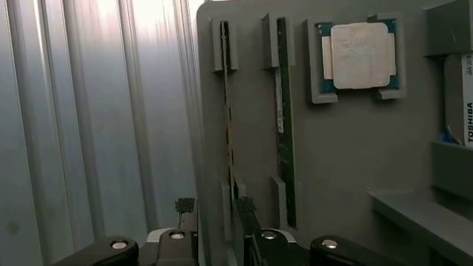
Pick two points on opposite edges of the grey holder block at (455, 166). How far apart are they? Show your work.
Actual span ≈ 3.3 cm
Endpoints: (455, 144), (455, 194)
Span in pixels = 194 - 144 = 50 px
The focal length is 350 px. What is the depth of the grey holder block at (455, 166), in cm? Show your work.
Depth = focal length · actual span / span in pixels = 350 · 3.3 / 50 = 23.1 cm
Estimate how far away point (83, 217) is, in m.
0.251
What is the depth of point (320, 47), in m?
0.230
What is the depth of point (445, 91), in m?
0.235
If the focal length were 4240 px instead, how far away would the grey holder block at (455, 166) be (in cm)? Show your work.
Depth = focal length · actual span / span in pixels = 4240 · 3.3 / 50 = 279.8 cm
